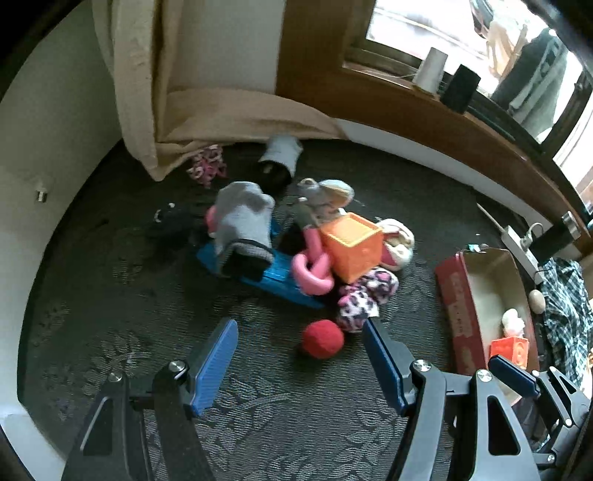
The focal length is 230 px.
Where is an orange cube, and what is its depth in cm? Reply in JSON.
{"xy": [352, 245], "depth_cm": 22.3}
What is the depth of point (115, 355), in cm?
19.2
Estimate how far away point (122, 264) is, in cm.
24.7
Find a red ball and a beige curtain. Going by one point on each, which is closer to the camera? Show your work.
Red ball: at (321, 339), depth ~ 20.8 cm
Beige curtain: at (222, 107), depth ~ 31.9 cm
Depths: 20.8 < 31.9
Answer: red ball
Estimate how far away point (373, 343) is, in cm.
9.8
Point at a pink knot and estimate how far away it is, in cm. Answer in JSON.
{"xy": [313, 268], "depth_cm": 23.7}
